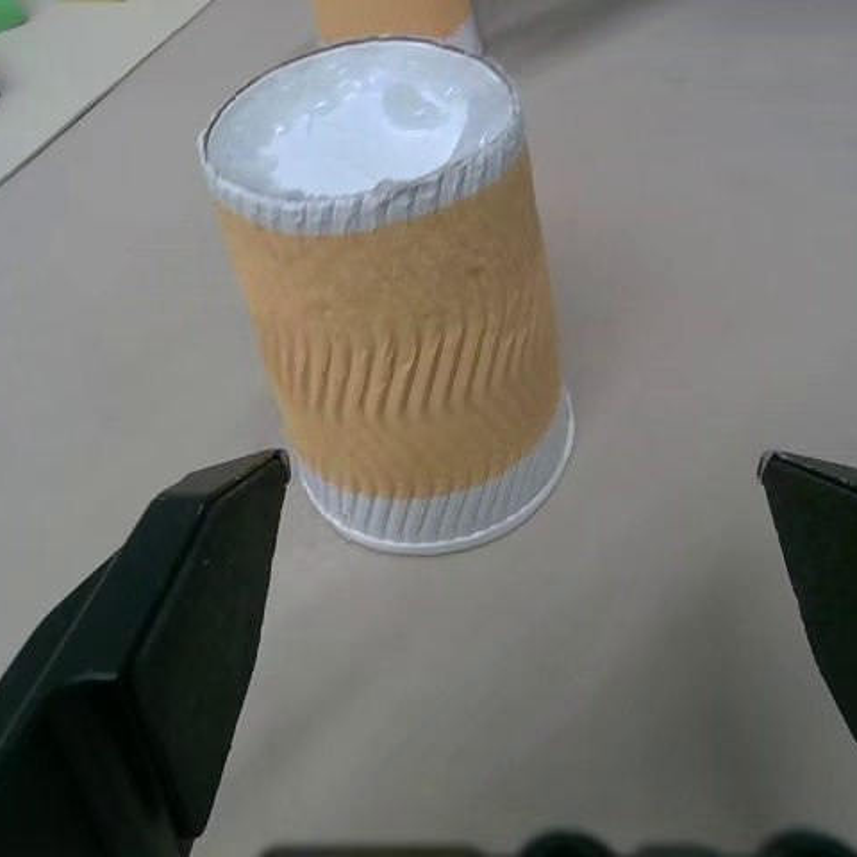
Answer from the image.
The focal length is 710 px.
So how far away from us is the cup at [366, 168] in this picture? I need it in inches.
5 in.

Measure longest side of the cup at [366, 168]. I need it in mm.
105 mm.

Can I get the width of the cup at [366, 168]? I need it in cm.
6 cm.

